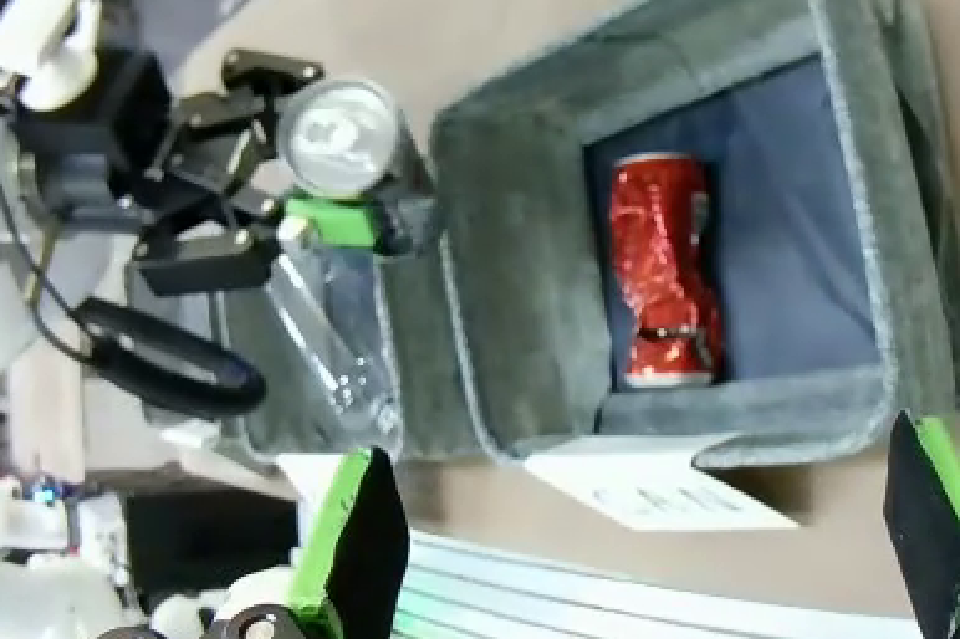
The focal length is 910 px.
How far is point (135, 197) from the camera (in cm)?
38.8
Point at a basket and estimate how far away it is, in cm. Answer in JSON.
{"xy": [540, 279], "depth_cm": 58.3}
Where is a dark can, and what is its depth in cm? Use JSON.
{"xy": [344, 137], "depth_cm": 36.5}
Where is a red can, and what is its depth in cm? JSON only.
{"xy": [662, 267], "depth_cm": 48.9}
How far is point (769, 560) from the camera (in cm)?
48.4
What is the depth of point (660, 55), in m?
0.494
